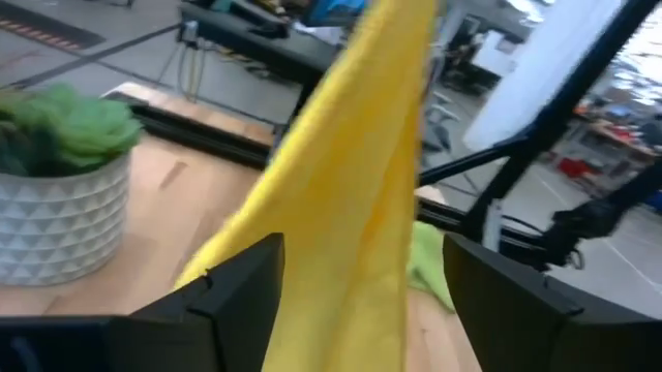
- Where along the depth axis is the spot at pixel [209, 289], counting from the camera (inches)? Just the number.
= 2.7
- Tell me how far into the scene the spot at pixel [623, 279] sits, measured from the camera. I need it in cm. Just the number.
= 279.6
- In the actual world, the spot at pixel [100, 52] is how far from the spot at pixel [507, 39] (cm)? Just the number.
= 396.0
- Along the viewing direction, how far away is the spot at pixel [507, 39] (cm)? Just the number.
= 367.1
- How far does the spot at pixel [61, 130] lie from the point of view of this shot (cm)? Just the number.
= 25.8
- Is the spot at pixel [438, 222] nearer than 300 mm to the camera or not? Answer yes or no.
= No.
